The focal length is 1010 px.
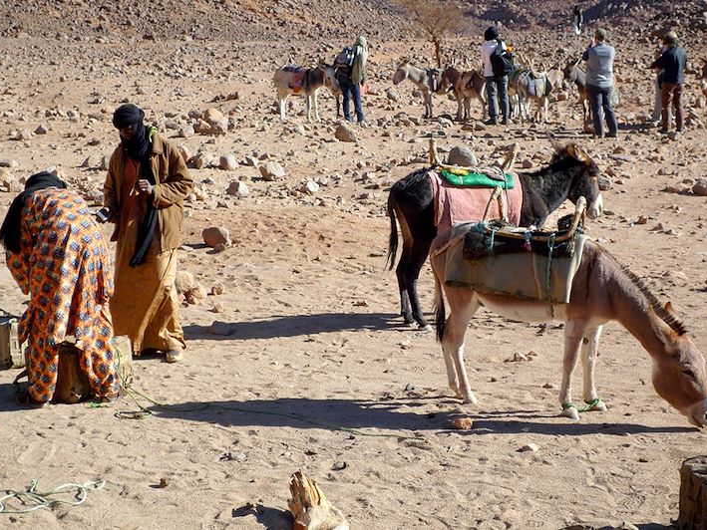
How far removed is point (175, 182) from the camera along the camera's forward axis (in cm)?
716

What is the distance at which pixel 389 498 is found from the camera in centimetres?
512

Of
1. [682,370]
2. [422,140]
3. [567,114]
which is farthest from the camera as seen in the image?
[567,114]

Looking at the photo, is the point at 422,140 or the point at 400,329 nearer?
the point at 400,329

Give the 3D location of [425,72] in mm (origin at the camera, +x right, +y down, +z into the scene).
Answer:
(1442, -3876, 20391)

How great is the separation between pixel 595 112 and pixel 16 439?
12708mm

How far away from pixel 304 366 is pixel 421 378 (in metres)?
0.90

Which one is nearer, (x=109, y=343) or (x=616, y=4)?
(x=109, y=343)

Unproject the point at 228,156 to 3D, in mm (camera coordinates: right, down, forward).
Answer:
(-1720, -1493, 13983)

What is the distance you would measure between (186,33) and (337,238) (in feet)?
86.4

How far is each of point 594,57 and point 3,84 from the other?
40.4 ft

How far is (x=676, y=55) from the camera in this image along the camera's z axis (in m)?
16.6

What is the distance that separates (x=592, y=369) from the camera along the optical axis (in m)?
6.31

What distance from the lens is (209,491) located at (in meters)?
5.17

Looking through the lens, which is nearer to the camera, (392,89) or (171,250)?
(171,250)

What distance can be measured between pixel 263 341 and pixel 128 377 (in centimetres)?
160

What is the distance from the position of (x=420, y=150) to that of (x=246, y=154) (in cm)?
260

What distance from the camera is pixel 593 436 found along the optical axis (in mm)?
5886

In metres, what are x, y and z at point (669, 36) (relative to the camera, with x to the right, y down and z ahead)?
(5.20, -3.76, 16.74)

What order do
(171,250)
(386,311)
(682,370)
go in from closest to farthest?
(682,370), (171,250), (386,311)

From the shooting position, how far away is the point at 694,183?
13132mm

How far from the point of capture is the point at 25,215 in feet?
20.5

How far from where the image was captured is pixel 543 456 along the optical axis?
5.61 meters
